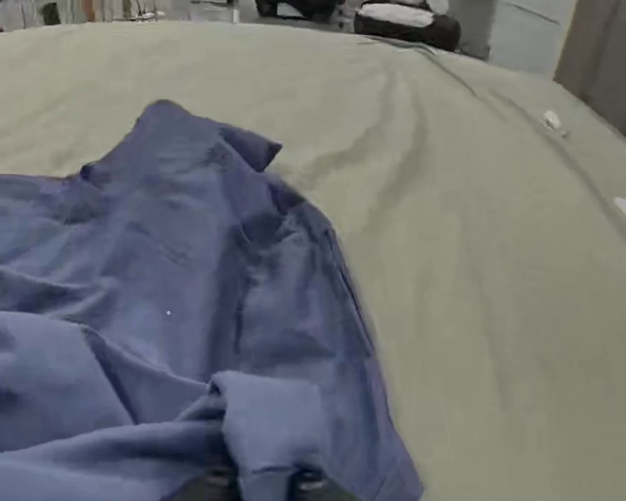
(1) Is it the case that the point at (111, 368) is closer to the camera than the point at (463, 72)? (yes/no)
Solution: Yes.
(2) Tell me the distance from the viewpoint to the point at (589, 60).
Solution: 0.760 m.
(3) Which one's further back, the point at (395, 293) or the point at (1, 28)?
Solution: The point at (1, 28).
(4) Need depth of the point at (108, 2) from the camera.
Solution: 2.144 m.
